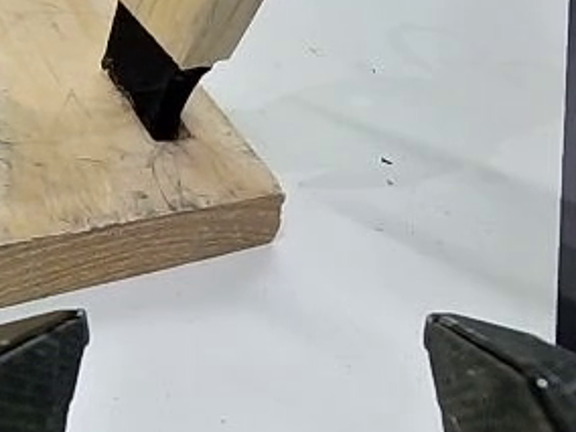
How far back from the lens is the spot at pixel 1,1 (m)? Around 0.232 m.
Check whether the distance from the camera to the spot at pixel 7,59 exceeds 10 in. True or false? false
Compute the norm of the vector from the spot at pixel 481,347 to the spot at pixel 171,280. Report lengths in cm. Close to 12.3 cm.
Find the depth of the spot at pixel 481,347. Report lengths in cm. Depth: 8.0 cm.
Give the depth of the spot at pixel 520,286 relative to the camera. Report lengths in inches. Somewhere near 9.2 in.
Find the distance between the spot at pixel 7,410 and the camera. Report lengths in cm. Looks like 7.1 cm.
